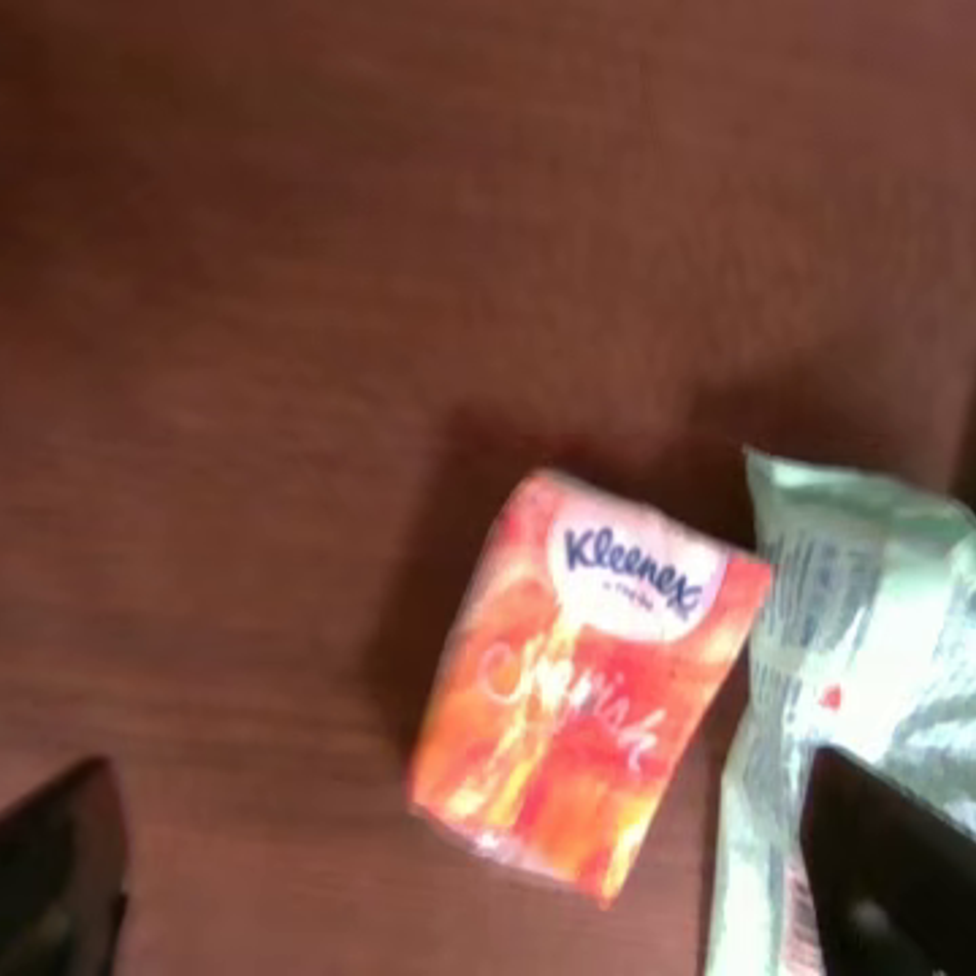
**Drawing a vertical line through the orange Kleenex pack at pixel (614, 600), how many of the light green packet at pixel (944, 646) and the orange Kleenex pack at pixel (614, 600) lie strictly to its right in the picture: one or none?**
One.

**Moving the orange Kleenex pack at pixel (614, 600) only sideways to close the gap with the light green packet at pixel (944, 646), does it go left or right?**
Right.

